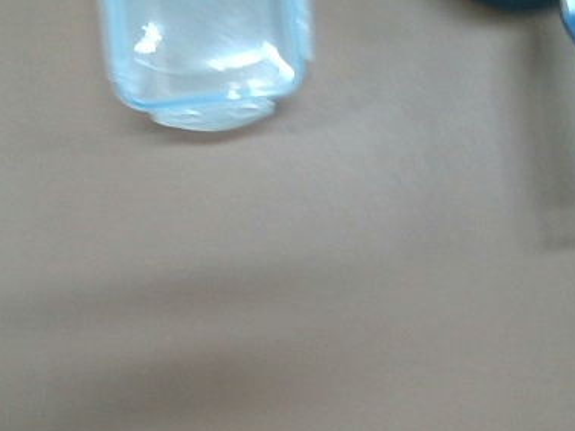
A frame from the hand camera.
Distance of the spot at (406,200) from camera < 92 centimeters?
Yes
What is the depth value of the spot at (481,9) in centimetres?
About 48.3 centimeters
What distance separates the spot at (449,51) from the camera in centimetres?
About 48.5 centimeters
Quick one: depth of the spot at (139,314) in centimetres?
About 48.9 centimeters
